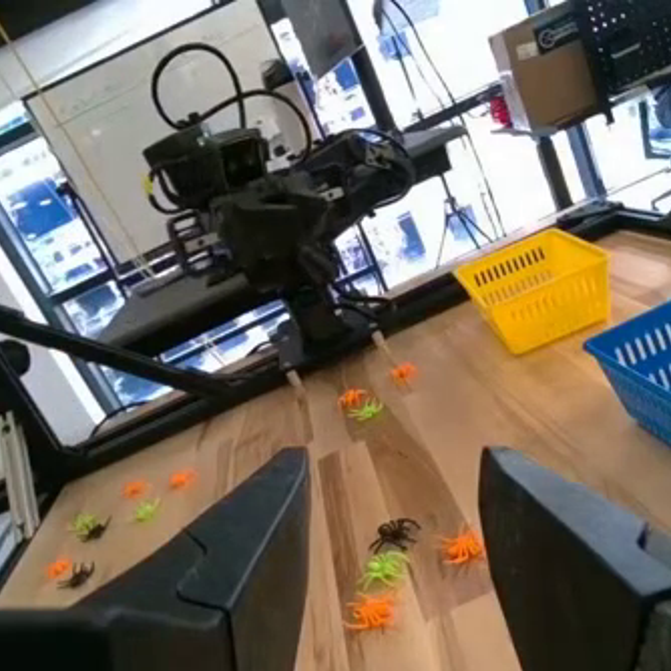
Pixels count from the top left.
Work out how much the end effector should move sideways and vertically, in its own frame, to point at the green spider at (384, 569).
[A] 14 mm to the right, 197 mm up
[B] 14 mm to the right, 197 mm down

B

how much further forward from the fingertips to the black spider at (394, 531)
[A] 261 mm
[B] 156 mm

A

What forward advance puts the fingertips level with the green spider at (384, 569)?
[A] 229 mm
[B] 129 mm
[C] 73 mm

A

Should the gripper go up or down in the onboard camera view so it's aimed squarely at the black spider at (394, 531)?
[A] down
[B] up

A

